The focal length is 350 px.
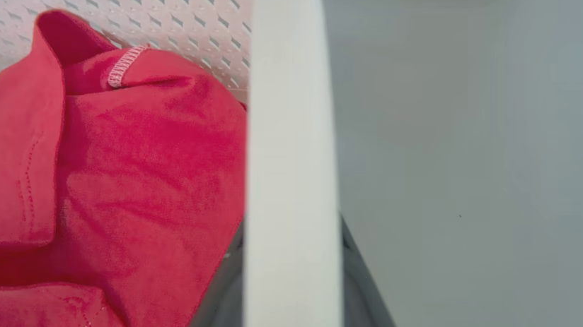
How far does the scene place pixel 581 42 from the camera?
0.180 metres

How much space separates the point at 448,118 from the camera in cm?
19.1

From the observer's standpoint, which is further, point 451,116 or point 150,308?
point 451,116

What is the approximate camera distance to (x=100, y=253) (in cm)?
14.9

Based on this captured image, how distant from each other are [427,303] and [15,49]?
0.890 feet

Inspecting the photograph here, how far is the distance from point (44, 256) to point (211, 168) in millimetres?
83

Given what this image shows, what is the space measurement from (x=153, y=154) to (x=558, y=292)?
0.200 m

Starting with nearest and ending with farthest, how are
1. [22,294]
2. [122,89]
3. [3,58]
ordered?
1. [22,294]
2. [122,89]
3. [3,58]

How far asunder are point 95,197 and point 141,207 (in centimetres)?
2.2

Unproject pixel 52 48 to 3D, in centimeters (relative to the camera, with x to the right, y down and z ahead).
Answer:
(-12.4, -6.0, 17.5)

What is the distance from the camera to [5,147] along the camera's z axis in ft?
0.512

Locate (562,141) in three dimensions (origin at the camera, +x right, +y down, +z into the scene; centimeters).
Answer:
(13.6, -1.1, 17.4)

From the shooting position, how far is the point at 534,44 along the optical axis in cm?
18.5

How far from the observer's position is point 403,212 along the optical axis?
0.189 meters

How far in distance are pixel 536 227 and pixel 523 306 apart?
3.9cm

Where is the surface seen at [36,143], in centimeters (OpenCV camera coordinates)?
(-11.6, -0.9, 15.3)

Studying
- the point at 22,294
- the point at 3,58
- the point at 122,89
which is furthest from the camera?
the point at 3,58

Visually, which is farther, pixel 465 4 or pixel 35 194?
pixel 465 4

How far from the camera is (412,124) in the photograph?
196 millimetres

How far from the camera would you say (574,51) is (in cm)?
18.0

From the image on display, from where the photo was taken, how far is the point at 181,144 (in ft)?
0.522

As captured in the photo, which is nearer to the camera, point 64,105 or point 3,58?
point 64,105

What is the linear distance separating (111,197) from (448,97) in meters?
0.179
